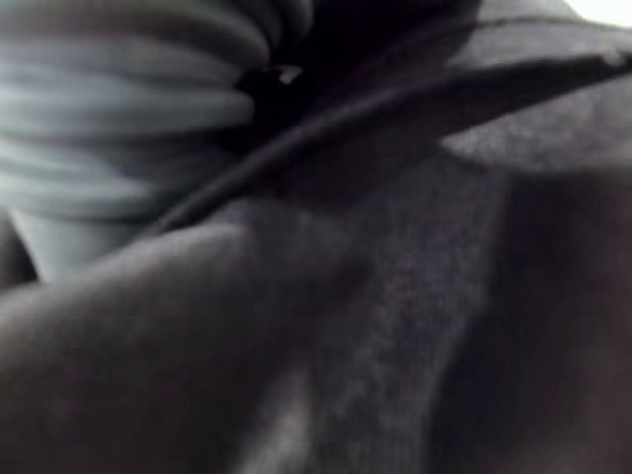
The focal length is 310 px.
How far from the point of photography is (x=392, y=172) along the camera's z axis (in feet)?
0.184

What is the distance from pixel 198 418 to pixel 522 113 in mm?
84

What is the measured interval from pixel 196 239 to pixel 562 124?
0.064m

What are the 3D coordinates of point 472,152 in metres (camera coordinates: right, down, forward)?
(0.030, -0.017, 0.054)

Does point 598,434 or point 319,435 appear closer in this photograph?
point 598,434

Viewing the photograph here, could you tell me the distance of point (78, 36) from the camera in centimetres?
4.4

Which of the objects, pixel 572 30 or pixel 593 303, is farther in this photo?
pixel 572 30

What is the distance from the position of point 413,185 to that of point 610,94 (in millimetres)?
37

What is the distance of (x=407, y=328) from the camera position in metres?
0.070

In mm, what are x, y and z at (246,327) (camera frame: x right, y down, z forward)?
(-13, 18, 74)

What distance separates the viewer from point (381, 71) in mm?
69

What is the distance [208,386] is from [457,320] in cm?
5.0

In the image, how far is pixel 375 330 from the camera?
0.075 metres

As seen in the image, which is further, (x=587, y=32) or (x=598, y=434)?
(x=587, y=32)

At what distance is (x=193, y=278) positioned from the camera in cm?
7.2

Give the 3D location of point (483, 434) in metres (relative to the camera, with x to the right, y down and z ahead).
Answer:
(0.022, 0.022, 0.037)

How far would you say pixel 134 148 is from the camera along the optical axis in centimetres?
5.5

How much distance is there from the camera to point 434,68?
0.066 m

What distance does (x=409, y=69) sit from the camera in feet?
0.217

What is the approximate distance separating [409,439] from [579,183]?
54 millimetres

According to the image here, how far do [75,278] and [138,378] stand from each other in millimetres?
23
